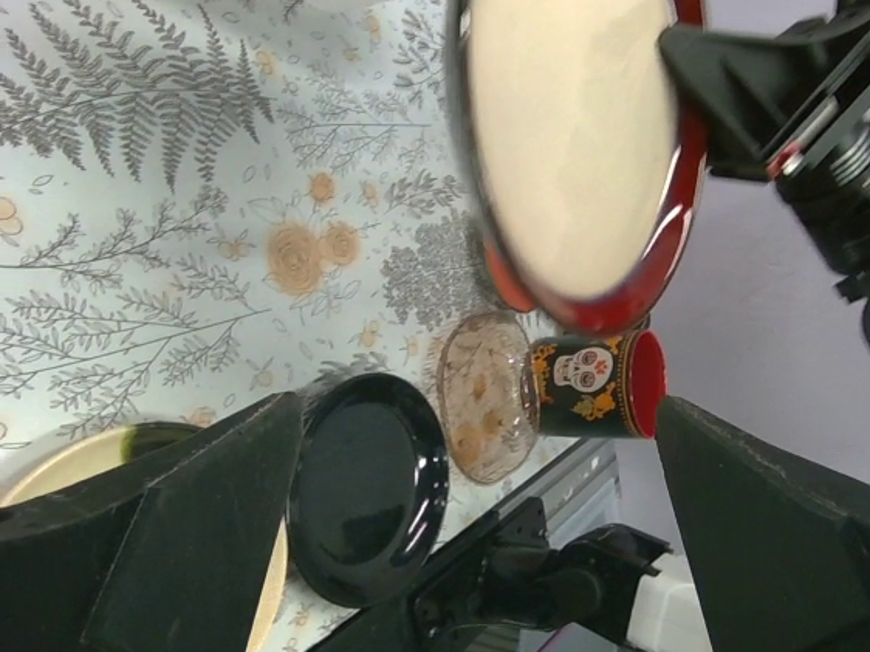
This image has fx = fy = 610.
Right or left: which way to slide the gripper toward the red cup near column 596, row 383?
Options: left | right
right
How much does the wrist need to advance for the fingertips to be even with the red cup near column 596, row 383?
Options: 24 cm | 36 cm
24 cm
